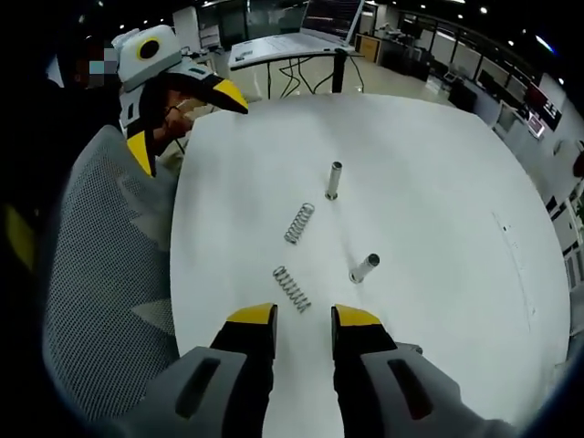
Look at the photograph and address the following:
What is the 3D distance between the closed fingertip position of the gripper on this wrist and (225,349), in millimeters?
73

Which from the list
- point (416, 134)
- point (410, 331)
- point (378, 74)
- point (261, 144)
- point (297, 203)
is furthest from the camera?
point (378, 74)

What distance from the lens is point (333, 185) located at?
0.23 m

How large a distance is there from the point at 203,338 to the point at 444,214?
0.37 m

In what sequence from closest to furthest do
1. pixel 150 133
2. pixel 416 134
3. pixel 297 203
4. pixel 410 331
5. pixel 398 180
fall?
pixel 150 133 → pixel 410 331 → pixel 297 203 → pixel 398 180 → pixel 416 134

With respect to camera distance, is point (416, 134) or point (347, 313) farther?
point (416, 134)

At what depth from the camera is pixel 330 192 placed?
9.64 inches

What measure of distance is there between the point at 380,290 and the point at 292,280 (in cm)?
10.0

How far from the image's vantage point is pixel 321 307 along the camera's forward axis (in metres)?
0.19

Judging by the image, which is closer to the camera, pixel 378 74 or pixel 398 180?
pixel 398 180

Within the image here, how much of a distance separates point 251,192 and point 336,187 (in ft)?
0.38

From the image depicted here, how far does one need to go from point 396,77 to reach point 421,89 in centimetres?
62.5

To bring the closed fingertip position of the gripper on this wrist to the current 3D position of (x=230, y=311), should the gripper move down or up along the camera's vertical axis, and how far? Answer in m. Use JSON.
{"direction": "down", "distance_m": 0.034}

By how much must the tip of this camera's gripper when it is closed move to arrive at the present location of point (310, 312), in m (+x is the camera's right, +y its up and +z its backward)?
(0.008, -0.031, -0.059)

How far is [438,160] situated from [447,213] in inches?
5.50

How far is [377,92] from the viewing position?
2.24m

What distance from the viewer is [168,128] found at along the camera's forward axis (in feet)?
1.76

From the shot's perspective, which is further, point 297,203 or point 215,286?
point 297,203

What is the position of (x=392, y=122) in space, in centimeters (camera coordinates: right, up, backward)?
(21.7, 23.2, -36.7)

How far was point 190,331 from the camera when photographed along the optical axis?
6.64 inches

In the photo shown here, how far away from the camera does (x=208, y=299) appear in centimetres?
18.9

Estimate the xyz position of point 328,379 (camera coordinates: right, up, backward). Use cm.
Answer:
(3.0, -15.8, -14.6)

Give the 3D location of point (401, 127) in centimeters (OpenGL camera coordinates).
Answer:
(23.3, 21.8, -35.9)

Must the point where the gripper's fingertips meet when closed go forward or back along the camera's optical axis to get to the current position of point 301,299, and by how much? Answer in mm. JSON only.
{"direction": "forward", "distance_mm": 65}

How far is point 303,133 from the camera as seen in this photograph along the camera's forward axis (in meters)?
0.33

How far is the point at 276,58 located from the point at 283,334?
1.468 feet

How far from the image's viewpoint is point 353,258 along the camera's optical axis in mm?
213
